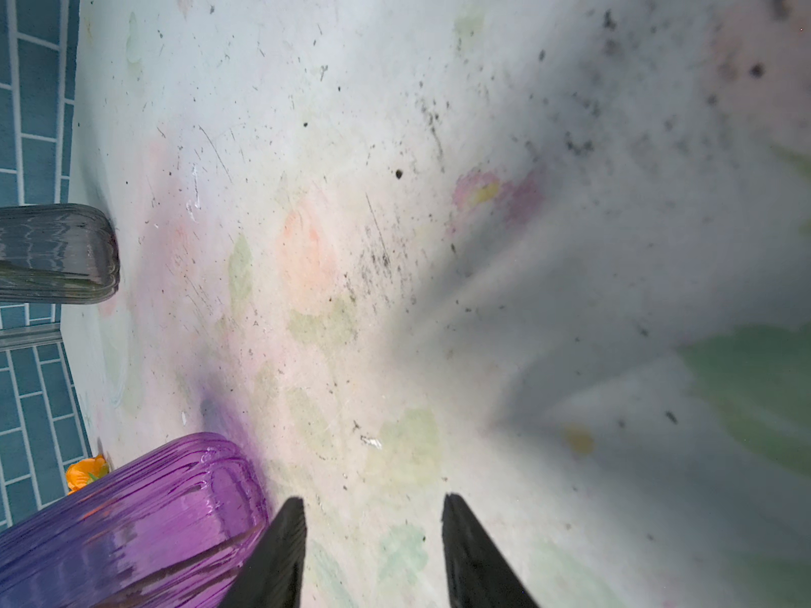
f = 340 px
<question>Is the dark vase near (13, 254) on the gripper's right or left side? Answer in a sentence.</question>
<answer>Compared with the jaws, the dark vase near (13, 254) is off to the left.</answer>
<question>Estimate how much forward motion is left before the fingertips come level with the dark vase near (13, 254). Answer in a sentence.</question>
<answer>For the fingertips to be even with the dark vase near (13, 254), the arm must advance 26.4 centimeters.</answer>
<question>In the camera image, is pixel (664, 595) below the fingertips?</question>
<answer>Yes.</answer>
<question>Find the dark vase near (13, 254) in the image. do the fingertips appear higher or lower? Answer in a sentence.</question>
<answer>The fingertips are lower in the image.</answer>
